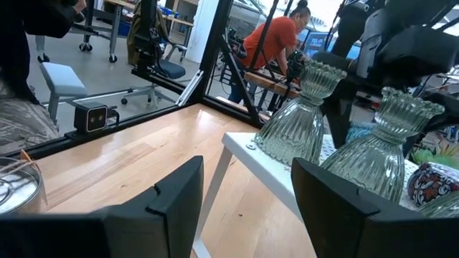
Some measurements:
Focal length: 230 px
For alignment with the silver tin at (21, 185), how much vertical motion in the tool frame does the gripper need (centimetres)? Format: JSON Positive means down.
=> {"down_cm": 4.7}
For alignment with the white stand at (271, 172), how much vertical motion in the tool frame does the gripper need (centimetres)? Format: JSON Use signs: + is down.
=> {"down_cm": 4.1}
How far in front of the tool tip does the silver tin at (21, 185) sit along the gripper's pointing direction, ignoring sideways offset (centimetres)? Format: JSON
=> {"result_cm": 5.3}
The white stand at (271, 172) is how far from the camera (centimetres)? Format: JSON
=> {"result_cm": 18.3}
